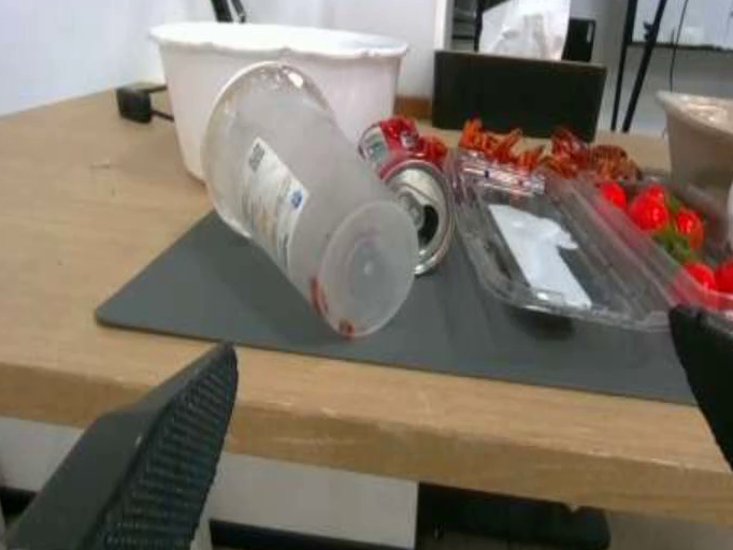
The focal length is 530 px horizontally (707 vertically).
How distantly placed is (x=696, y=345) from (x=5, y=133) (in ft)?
2.08

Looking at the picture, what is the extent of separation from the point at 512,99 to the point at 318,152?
0.48 m

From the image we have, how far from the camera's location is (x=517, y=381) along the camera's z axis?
230mm

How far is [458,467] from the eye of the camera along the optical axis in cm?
20.6

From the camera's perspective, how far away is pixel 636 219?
12.46 inches

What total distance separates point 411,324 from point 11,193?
329 mm

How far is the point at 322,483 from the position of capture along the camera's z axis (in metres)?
1.04

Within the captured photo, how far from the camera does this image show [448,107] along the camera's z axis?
68.9cm

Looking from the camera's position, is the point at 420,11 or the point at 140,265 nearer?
the point at 140,265

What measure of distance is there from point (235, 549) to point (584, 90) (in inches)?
36.85

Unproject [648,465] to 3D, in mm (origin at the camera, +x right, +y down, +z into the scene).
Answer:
(108, 55, 190)

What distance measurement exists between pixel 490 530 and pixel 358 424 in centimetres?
97.5

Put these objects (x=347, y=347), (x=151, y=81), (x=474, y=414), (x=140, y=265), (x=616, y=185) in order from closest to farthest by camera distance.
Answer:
(x=474, y=414), (x=347, y=347), (x=140, y=265), (x=616, y=185), (x=151, y=81)

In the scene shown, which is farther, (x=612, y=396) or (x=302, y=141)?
(x=302, y=141)

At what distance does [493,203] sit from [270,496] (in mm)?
842

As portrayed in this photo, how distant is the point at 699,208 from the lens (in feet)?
1.21

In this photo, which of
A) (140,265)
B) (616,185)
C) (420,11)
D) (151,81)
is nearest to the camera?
(140,265)

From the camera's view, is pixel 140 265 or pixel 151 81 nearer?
pixel 140 265

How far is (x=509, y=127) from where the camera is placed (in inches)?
26.99

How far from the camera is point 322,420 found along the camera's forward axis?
0.691 feet

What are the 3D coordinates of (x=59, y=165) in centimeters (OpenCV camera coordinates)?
(-26.6, -7.1, 47.8)

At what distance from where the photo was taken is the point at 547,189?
0.40 metres

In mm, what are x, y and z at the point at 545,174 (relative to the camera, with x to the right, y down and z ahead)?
(139, -58, 401)
